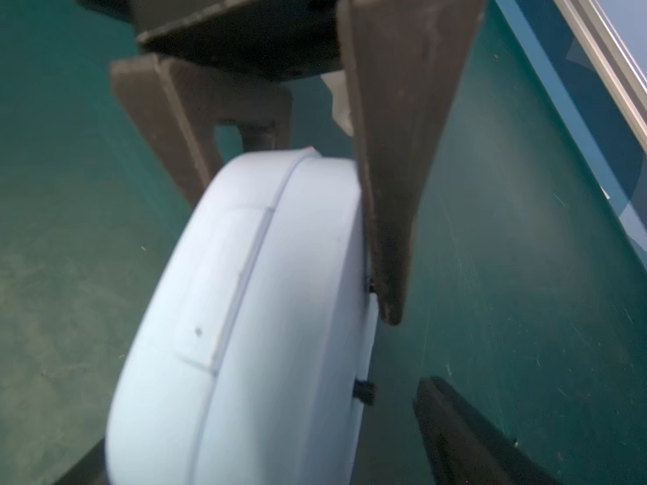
Which would the camera see as farther away: pixel (624, 269) or pixel (545, 353)?
Options: pixel (545, 353) | pixel (624, 269)
pixel (624, 269)
Which would the camera see as farther away: pixel (59, 292) or pixel (442, 258)?
Options: pixel (442, 258) | pixel (59, 292)
pixel (442, 258)
Which would the camera see as farther away: pixel (563, 35) or pixel (102, 124)?
Options: pixel (102, 124) | pixel (563, 35)
pixel (563, 35)
